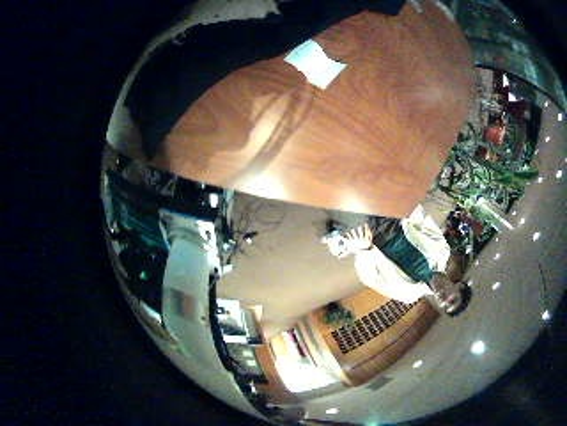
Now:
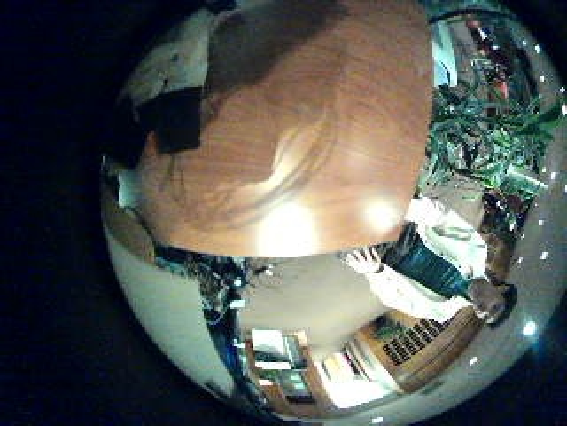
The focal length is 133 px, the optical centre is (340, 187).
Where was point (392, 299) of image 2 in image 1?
[369, 276]
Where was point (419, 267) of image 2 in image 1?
[398, 252]
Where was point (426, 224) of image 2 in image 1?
[408, 220]
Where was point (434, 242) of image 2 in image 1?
[413, 235]
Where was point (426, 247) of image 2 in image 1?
[405, 238]
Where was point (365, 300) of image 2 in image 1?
[325, 284]
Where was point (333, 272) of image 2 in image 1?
[308, 249]
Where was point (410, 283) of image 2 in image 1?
[389, 263]
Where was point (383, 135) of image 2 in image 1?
[431, 156]
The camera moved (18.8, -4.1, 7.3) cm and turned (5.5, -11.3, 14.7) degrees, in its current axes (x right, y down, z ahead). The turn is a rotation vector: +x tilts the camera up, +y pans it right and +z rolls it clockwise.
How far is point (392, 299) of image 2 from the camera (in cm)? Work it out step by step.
Same point in image 1: (369, 276)
Lens distortion: too large to triangulate
Depth ≈ 51.0 cm
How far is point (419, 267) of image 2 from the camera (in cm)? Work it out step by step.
Same point in image 1: (398, 252)
Lens distortion: too large to triangulate
Depth ≈ 48.5 cm
